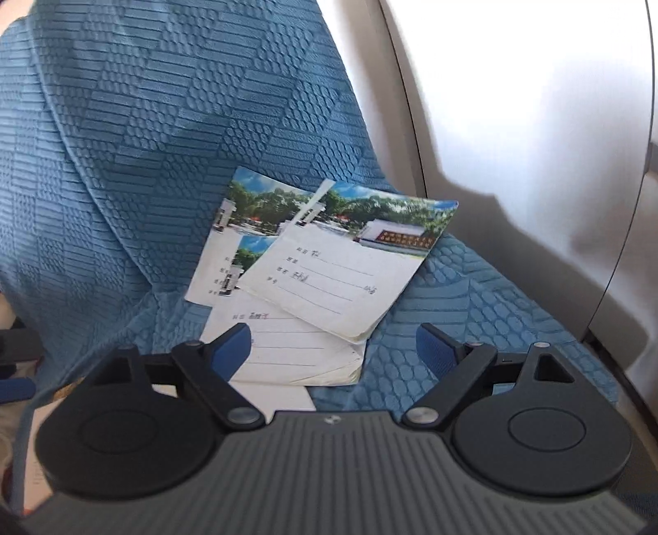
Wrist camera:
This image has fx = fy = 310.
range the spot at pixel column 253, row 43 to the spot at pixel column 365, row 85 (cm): 19
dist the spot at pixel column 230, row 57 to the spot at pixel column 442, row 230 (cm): 29
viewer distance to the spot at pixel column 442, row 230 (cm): 28
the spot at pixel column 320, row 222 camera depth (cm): 35
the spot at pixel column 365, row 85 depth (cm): 40
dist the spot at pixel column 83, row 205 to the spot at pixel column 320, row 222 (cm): 32
